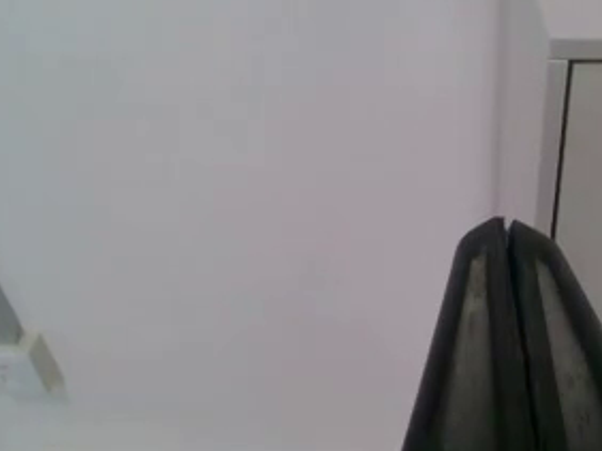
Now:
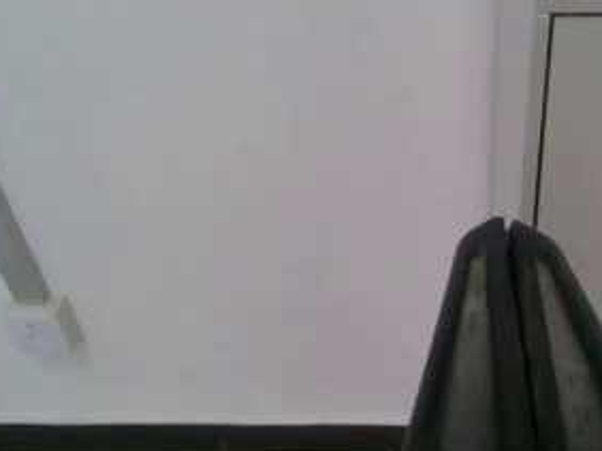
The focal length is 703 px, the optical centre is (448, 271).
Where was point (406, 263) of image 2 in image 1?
[403, 300]
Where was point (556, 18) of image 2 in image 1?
[574, 64]
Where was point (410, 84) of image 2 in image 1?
[407, 112]
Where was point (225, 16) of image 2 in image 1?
[203, 39]
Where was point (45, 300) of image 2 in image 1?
[18, 339]
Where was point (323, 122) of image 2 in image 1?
[312, 153]
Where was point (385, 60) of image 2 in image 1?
[379, 87]
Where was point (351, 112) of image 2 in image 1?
[342, 142]
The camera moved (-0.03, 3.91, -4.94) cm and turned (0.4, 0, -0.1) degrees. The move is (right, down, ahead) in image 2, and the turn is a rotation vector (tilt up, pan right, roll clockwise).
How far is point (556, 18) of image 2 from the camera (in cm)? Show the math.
Match in image 1: (574, 64)
Lens distortion: small
With the camera's turn undone = (574, 64) rotated by (-0.4, 0, 0.1) degrees = (574, 70)
Parallax in y = 70 - 18 = 52 px
Pixels from centre = 70 - 271 = -201 px
Depth = (focal length × move down - pixels from centre × move ahead) / parallax = (703 × 3.91 - (-201) × (-4.94)) / 52 = (2748.73 - 992.94) / 52 = 1755.79 / 52 = 33.8 cm
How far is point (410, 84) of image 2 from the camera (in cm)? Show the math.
Match in image 1: (407, 112)
Lens distortion: small
With the camera's turn undone = (407, 112) rotated by (-0.4, 0, 0.1) degrees = (407, 117)
Parallax in y = 117 - 84 = 33 px
Pixels from centre = 117 - 271 = -154 px
Depth = (focal length × move down - pixels from centre × move ahead) / parallax = (703 × 3.91 - (-154) × (-4.94)) / 33 = (2748.73 - 760.76) / 33 = 1987.97 / 33 = 60.2 cm
